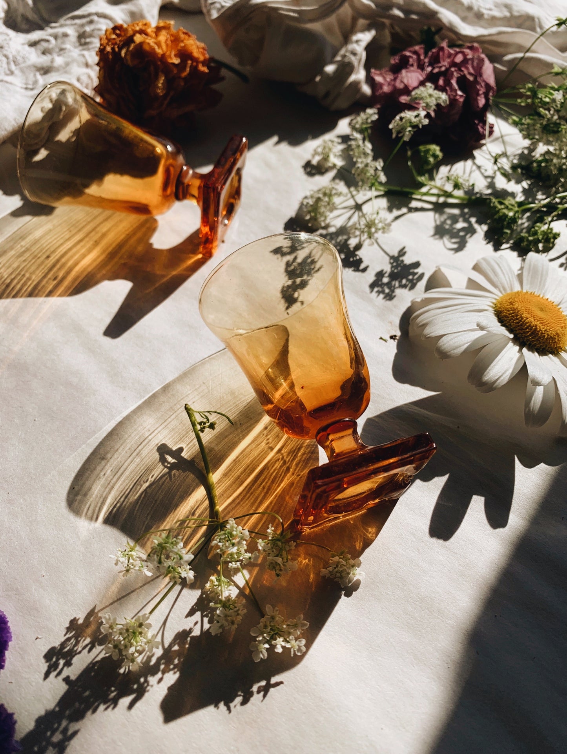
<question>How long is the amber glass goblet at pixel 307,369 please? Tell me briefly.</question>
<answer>Roughly 108 mm.</answer>
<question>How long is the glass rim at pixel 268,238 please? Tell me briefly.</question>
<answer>Roughly 53 mm.</answer>
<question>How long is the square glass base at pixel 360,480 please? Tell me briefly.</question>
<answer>Roughly 56 mm.</answer>
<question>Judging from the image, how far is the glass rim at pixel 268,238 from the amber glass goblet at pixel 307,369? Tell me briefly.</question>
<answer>56 mm</answer>
